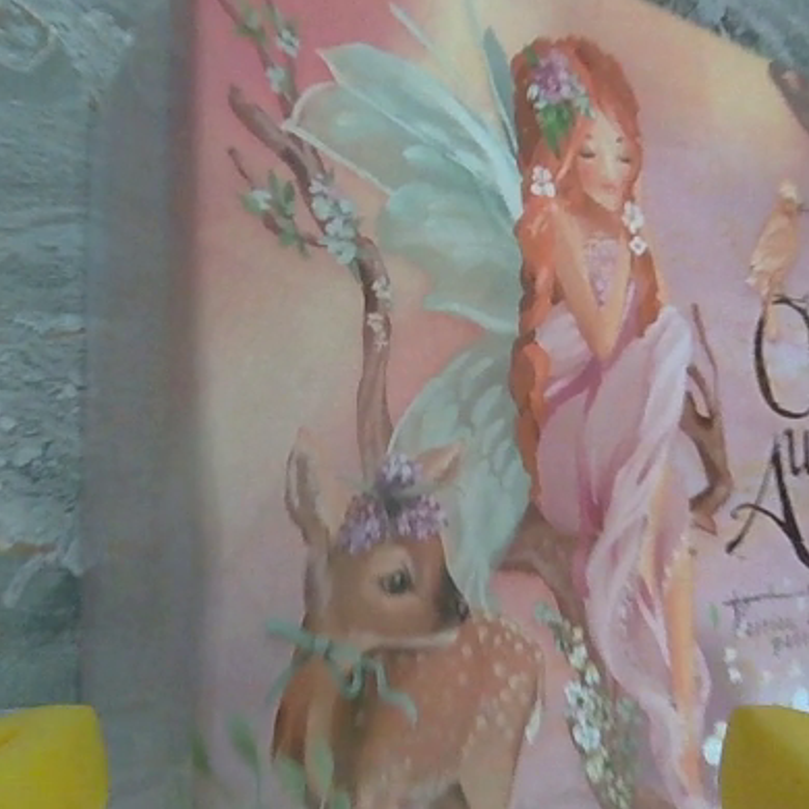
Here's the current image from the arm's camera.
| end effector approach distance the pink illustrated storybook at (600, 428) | 6 centimetres |
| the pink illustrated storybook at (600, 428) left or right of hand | Right |
